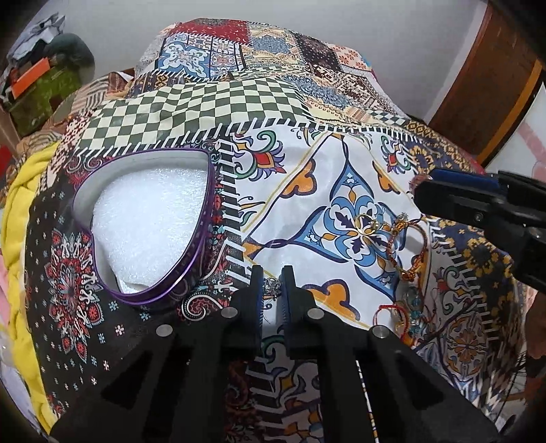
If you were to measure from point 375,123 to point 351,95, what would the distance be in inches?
13.03

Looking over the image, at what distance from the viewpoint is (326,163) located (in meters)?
0.162

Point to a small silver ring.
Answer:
[271, 283]

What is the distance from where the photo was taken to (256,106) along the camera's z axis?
0.176m

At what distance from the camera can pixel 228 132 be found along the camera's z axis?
0.165 meters

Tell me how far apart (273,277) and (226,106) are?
0.516 feet

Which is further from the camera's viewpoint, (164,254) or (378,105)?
(378,105)

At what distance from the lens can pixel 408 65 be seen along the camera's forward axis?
1118mm

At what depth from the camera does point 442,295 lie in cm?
12.9

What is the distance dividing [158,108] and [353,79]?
22.80 inches

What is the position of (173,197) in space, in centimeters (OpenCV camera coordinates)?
(-5.8, -1.4, 11.3)

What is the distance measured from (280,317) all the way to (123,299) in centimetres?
8.2

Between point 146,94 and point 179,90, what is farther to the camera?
point 179,90

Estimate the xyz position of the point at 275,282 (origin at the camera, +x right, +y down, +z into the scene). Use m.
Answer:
(0.002, 0.036, 0.120)

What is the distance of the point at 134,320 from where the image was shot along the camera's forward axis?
90 mm

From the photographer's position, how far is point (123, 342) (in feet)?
0.257

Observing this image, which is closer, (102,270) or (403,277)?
(102,270)

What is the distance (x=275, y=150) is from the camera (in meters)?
0.161

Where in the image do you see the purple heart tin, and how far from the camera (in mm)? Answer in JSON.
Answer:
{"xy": [149, 218], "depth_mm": 105}
